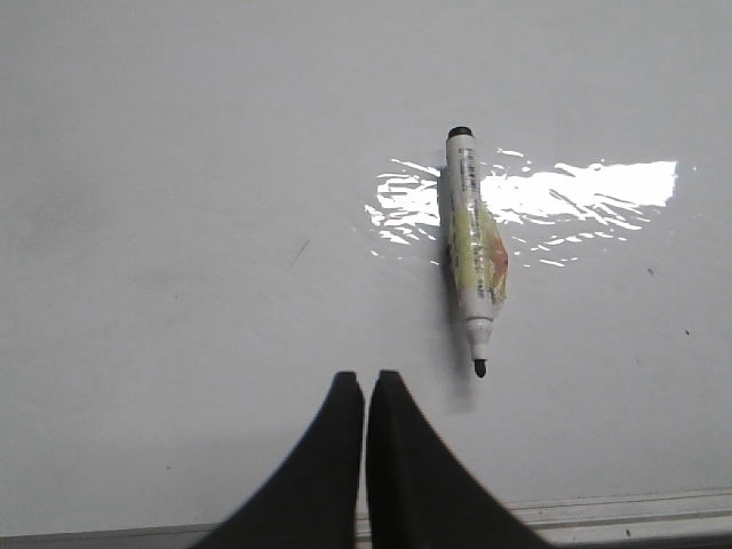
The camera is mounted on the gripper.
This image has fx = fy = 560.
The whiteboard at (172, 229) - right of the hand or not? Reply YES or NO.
NO.

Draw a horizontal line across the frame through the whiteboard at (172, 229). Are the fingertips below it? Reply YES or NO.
YES.

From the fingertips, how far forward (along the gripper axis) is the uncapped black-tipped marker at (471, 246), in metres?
Roughly 0.154 m.

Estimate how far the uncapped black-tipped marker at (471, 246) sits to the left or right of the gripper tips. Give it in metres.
I'd say 0.053 m right.

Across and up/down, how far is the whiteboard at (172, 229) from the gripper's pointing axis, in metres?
The gripper should go 0.100 m left and 0.022 m down.

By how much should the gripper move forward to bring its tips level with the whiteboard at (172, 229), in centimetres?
Approx. 18.7 cm.

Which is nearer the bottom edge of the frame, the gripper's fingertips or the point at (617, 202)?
The gripper's fingertips are nearer the bottom of the frame than the point at (617, 202).

